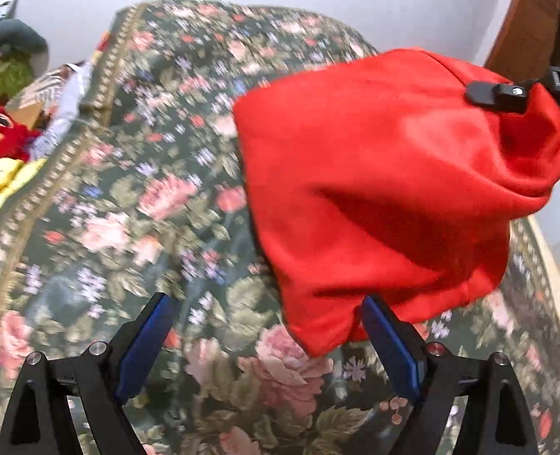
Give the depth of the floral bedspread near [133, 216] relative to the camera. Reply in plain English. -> 22.4 centimeters from the camera.
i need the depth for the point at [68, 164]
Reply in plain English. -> It's roughly 25.1 centimeters from the lens.
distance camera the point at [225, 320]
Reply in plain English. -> 16.5 centimeters.
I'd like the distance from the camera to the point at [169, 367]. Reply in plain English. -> Approximately 15.6 centimeters.
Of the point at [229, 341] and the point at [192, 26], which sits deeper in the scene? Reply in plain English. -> I'd go with the point at [192, 26].
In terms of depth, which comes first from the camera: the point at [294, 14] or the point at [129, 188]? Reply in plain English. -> The point at [129, 188].
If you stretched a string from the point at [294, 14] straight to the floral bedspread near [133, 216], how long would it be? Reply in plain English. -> My estimate is 65.2 centimeters.
